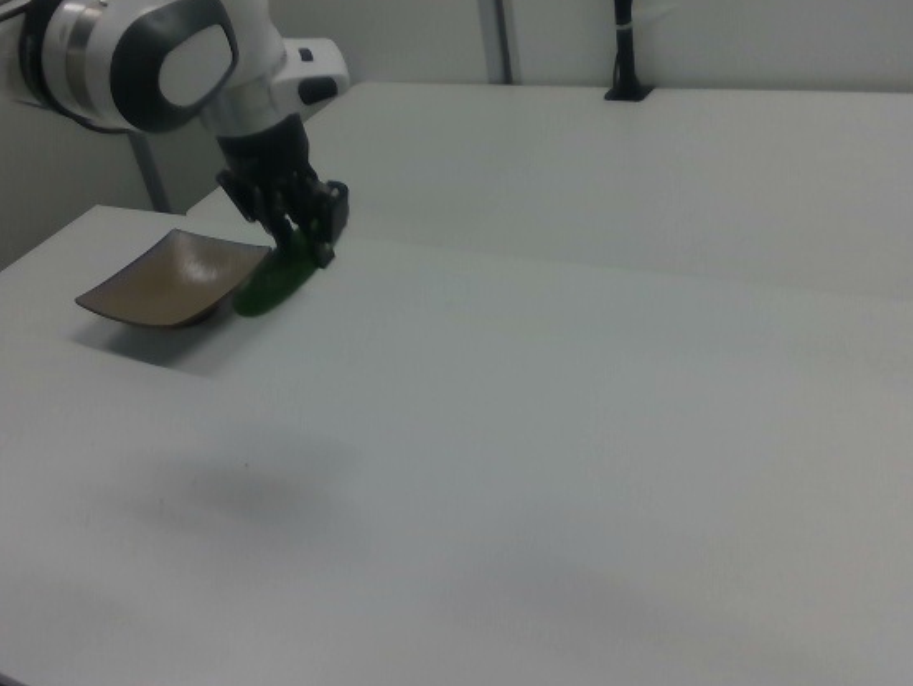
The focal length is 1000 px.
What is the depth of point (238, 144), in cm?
84.1
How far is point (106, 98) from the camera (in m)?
0.703
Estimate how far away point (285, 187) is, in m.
0.896
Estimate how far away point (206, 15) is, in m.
0.720
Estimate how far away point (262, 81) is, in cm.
80.0
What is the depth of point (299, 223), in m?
0.917
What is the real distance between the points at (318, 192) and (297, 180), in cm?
2.2
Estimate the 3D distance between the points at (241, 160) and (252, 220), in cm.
11.5
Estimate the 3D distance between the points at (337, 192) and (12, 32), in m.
0.290
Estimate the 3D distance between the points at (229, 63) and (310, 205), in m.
0.208
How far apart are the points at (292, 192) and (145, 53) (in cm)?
23.1
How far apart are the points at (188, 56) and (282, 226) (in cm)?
27.9
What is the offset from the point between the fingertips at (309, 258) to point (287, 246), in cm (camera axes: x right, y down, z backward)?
-2.1, -1.1, 0.0
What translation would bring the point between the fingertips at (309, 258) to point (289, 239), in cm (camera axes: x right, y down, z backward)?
-1.9, -1.8, 0.0
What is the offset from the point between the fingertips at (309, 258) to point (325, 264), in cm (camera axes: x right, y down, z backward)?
1.8, 0.7, 2.0
